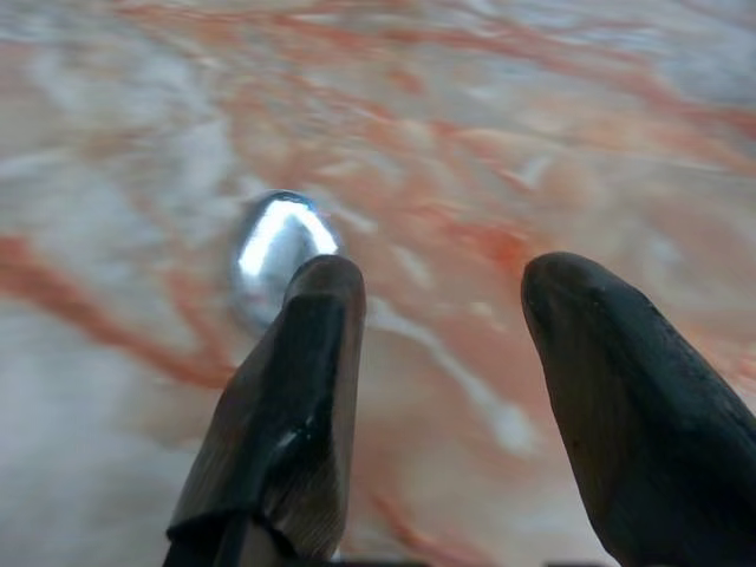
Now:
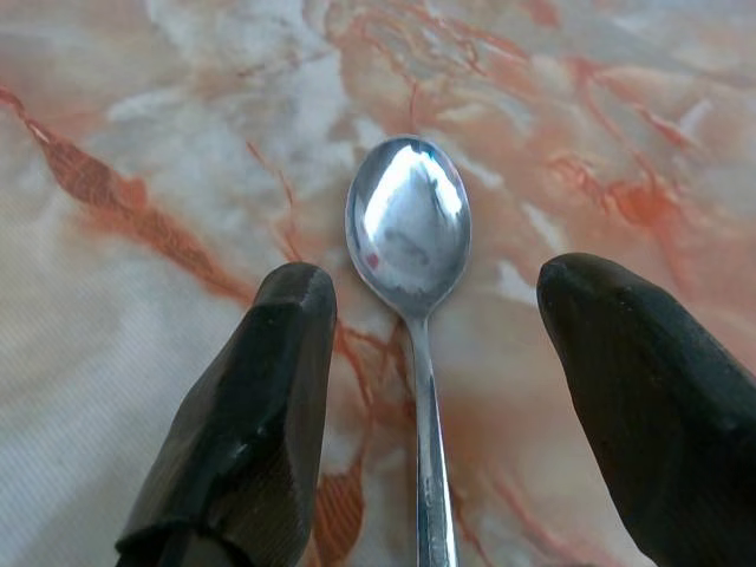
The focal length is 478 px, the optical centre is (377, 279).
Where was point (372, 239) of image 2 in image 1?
[253, 282]
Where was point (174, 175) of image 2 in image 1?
[58, 231]
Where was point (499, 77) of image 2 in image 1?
[372, 137]
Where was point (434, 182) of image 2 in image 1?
[309, 230]
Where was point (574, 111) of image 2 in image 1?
[437, 166]
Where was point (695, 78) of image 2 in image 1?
[534, 138]
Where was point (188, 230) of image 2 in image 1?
[72, 284]
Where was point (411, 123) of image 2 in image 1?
[293, 178]
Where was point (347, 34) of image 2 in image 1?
[235, 101]
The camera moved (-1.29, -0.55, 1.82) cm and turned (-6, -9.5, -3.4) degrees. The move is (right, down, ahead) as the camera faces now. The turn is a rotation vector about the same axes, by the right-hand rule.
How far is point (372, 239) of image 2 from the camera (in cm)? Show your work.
Same point in image 1: (253, 282)
Lens distortion: small
With the camera's turn undone = (253, 282) rotated by (6, 9.5, 3.4) degrees = (336, 227)
Parallax in x = 336 - 372 = -36 px
Pixels from centre = 336 - 377 = -41 px
Depth = (focal length * move right - pixels from centre * move ahead) / parallax = (478 * (-1.29) - (-41) * 1.82) / (-36) = (-616.62 - (-74.62)) / (-36) = -542 / (-36) = 15.1 cm
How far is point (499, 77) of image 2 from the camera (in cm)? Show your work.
Same point in image 1: (372, 137)
Lens distortion: small
With the camera's turn undone = (372, 137) rotated by (6, 9.5, 3.4) degrees = (464, 80)
Parallax in x = 464 - 499 = -35 px
Pixels from centre = 464 - 377 = 87 px
Depth = (focal length * move right - pixels from centre * move ahead) / parallax = (478 * (-1.29) - 87 * 1.82) / (-35) = (-616.62 - 158.34) / (-35) = -774.96 / (-35) = 22.1 cm
